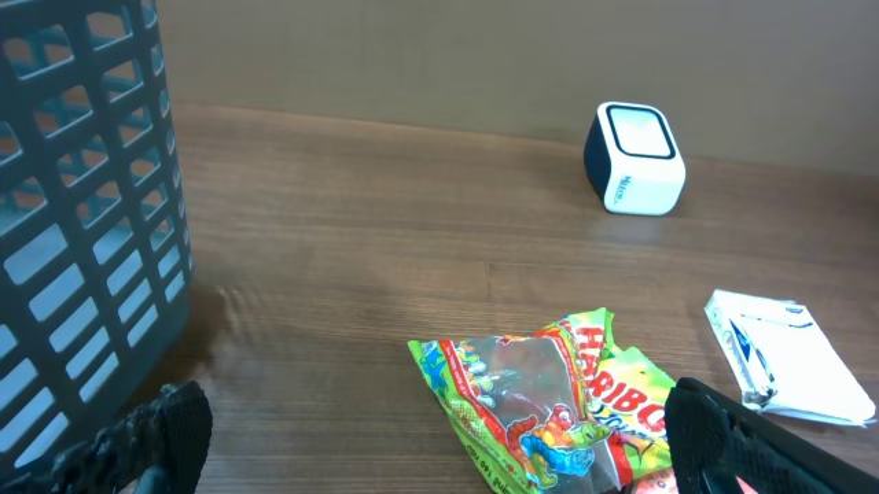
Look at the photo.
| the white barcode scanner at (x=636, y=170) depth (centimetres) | 48.1 |
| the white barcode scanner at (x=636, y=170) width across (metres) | 0.111 |
